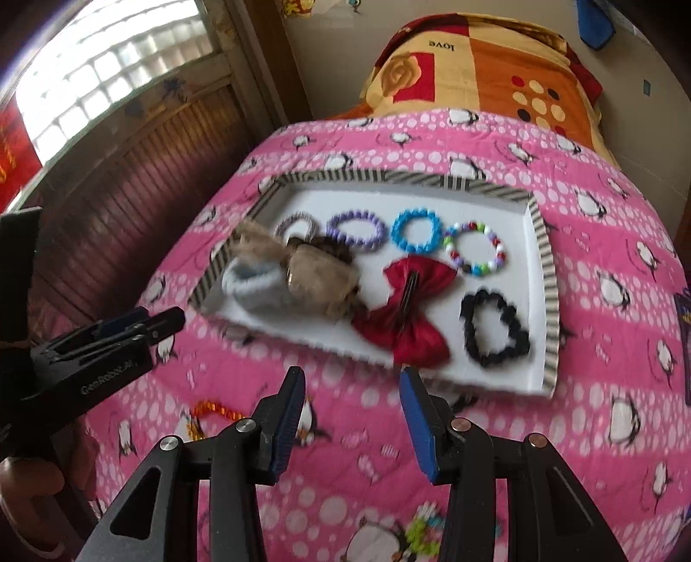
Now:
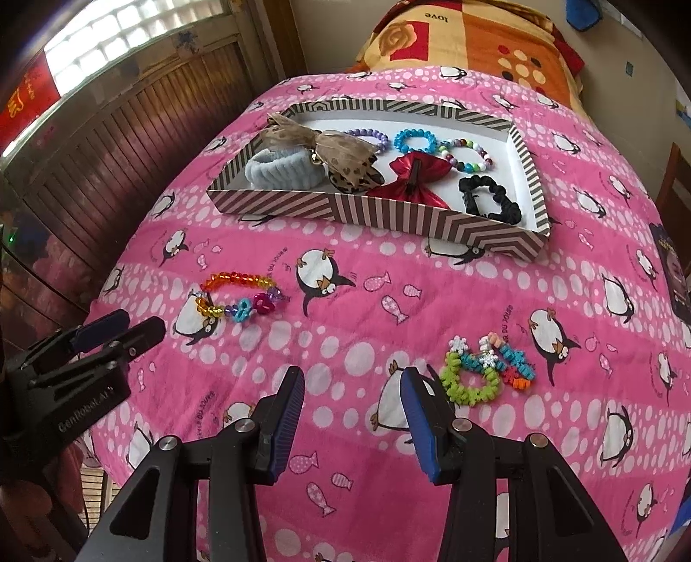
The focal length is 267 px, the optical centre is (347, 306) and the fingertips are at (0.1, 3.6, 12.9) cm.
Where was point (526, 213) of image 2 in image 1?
[536, 339]
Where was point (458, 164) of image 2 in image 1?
[464, 265]
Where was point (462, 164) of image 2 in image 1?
[469, 265]
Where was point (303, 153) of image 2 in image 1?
[279, 275]
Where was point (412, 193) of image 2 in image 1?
[402, 329]
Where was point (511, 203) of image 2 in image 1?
[520, 331]
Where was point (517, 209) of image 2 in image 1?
[525, 339]
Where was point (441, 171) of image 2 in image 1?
[441, 284]
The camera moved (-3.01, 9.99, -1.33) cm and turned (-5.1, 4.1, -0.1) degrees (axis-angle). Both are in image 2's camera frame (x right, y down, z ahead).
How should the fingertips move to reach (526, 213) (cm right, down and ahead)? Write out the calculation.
Match in image 1: (536, 339)
Lens distortion: too large to triangulate
Depth by eye ≈ 20.6 cm
Right of the camera ≈ 17.4 cm
Down from the camera ≈ -9.1 cm
From the fingertips = (right, down, depth) - fingertips = (17.4, -9.1, 20.6) - (0.1, 3.6, 12.9) = (17.3, -12.7, 7.7) cm
Between the fingers? no
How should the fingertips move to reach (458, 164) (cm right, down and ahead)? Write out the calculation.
Match in image 1: (464, 265)
Lens distortion: too large to triangulate
Depth by eye ≈ 24.6 cm
Right of the camera ≈ 12.2 cm
Down from the camera ≈ -15.8 cm
From the fingertips = (right, down, depth) - fingertips = (12.2, -15.8, 24.6) - (0.1, 3.6, 12.9) = (12.1, -19.4, 11.7) cm
Between the fingers? no
